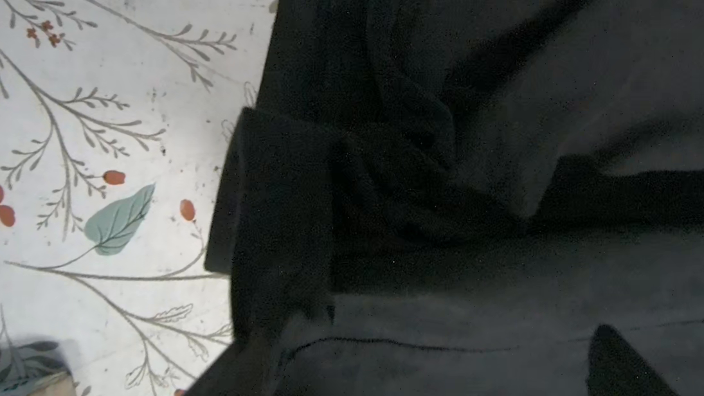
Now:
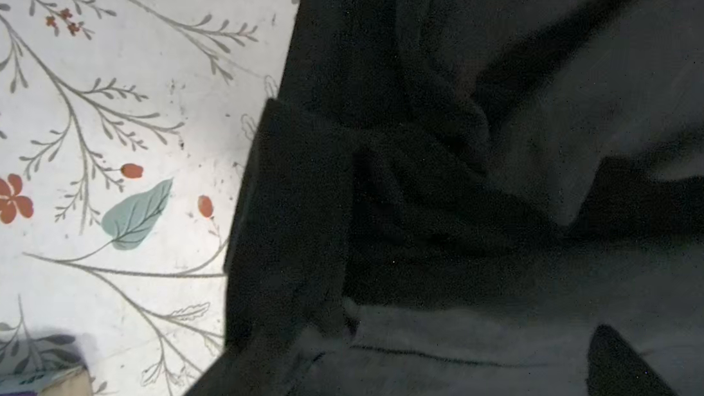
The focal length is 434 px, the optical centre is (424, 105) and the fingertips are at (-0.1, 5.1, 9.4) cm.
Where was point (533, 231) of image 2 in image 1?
[496, 222]
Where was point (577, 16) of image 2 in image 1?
[535, 21]
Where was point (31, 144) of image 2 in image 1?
[13, 154]
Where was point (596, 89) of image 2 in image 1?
[554, 89]
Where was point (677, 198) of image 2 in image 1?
[630, 192]
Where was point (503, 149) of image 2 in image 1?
[468, 146]
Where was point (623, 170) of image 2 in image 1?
[580, 165]
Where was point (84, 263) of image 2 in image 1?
[67, 270]
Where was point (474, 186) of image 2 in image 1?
[441, 181]
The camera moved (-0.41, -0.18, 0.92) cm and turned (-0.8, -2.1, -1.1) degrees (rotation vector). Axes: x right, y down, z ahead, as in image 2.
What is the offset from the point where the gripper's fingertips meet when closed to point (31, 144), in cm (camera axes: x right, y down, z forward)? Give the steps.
Match in image 1: (13, 154)
Lens distortion: small
With the camera's turn undone = (13, 154) rotated by (0.8, 2.1, 1.1) degrees = (42, 139)
Shift in x = 42 - 31 = 11 px
Pixels from centre = 42 - 424 = -382 px
Depth = (focal length * move right - pixels from centre * move ahead) / shift = (434 * (-0.41) - (-382) * 0.92) / 11 = (-177.94 - (-351.44)) / 11 = 173.5 / 11 = 15.8 cm
Right of the camera = (x - centre x) * depth / focal length = (31 - 424) * 15.8 / 434 = -14.3 cm
Down from the camera = (y - centre y) * depth / focal length = (144 - 105) * 15.8 / 434 = 1.4 cm
From the fingertips = (right, down, depth) - fingertips = (-14.3, 1.4, 15.8) - (-0.1, 5.1, 9.4) = (-14.2, -3.7, 6.4) cm
If I closed now, would that point be between the fingertips? no
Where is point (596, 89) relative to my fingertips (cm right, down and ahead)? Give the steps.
Match in image 1: (554, 89)
Lens distortion: small
With the camera's turn undone = (554, 89) rotated by (0.8, 2.1, 1.1) degrees = (572, 85)
Shift in x = 572 - 596 = -24 px
Pixels from centre = 572 - 424 = 148 px
Depth = (focal length * move right - pixels from centre * move ahead) / shift = (434 * (-0.41) - 148 * 0.92) / (-24) = (-177.94 - 136.16) / (-24) = -314.1 / (-24) = 13.1 cm
Right of the camera = (x - centre x) * depth / focal length = (596 - 424) * 13.1 / 434 = 5.2 cm
Down from the camera = (y - centre y) * depth / focal length = (89 - 105) * 13.1 / 434 = -0.5 cm
From the fingertips = (right, down, depth) - fingertips = (5.2, -0.5, 13.1) - (-0.1, 5.1, 9.4) = (5.3, -5.6, 3.7) cm
If I closed now, would that point be between the fingertips? no
